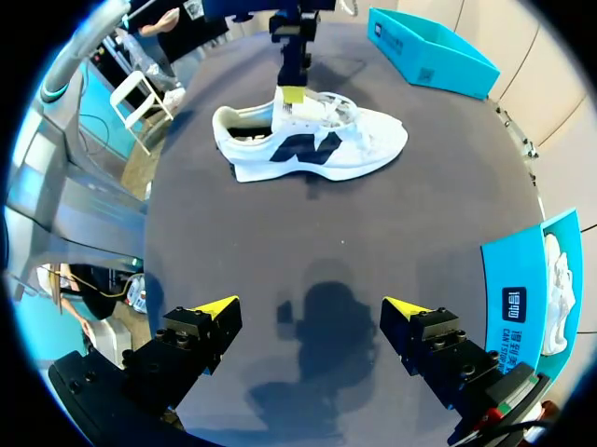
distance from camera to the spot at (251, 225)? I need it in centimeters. 29.1 cm.
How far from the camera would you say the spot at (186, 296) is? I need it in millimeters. 272 mm.
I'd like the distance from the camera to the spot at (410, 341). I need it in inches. 2.6 in.
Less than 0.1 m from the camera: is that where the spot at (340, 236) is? No.
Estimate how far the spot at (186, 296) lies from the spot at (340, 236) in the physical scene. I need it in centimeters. 27.7 cm.
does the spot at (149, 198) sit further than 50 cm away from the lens No.
